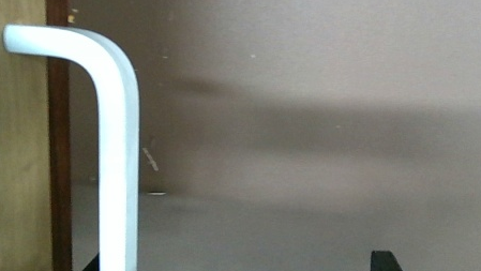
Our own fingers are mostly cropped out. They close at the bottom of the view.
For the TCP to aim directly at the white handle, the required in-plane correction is 3.9 cm to the left and 8.1 cm up.
